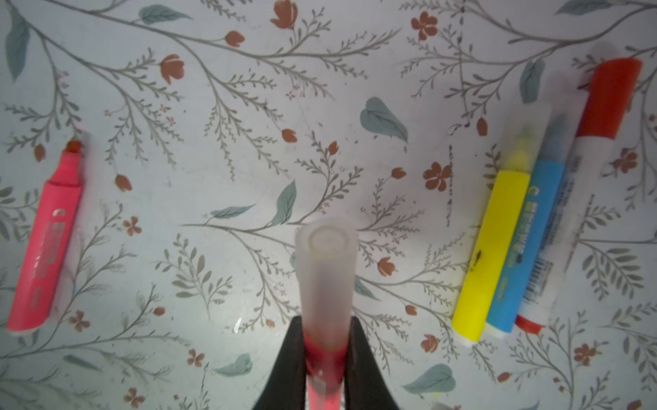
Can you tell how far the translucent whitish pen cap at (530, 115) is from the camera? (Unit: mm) Somewhere near 128 millimetres.
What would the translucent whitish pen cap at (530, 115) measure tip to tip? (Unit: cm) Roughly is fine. Looks like 4 centimetres.
